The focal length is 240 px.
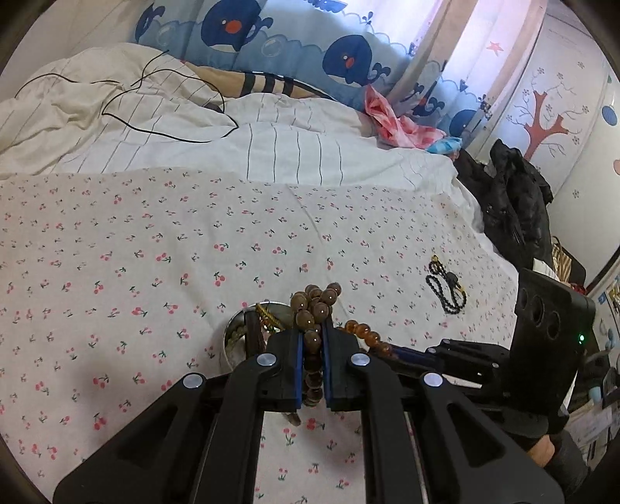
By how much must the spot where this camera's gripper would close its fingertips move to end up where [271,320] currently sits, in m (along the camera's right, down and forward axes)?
(-0.028, 0.016, 0.045)

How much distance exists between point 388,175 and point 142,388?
660 millimetres

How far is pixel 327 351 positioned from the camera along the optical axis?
0.09 metres

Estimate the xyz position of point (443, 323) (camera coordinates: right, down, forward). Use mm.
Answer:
(218, 114, 328)

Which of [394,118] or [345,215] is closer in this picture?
[345,215]

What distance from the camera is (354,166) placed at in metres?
0.55

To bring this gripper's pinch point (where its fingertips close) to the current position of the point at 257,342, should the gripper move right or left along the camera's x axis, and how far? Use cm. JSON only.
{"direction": "left", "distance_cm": 3.7}

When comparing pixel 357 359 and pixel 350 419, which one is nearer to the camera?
pixel 357 359

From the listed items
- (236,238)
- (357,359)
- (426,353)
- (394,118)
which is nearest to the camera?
(357,359)

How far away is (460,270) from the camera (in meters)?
0.45

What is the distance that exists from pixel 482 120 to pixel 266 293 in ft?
4.91

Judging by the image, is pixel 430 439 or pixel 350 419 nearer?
pixel 430 439

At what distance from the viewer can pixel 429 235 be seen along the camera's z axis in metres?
0.49

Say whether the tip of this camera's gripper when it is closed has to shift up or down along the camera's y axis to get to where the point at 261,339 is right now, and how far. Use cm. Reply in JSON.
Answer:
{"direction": "down", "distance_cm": 3.0}

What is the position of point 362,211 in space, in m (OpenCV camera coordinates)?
(0.101, -0.078, 0.436)

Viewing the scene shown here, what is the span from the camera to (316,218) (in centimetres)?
36.9

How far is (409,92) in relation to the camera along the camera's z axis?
72.5cm

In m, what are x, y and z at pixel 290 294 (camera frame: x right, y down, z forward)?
(-0.022, 0.050, 0.283)

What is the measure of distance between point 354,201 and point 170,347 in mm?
394

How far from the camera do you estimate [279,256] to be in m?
0.31

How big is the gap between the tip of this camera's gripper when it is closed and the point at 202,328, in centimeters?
14.0

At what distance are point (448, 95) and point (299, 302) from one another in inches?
48.81

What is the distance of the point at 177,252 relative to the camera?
0.25 meters

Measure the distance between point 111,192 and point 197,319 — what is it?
0.25m

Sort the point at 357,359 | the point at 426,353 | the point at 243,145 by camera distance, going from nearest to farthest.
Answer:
the point at 357,359, the point at 426,353, the point at 243,145

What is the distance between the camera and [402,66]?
0.71 meters

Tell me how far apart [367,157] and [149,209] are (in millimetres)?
518
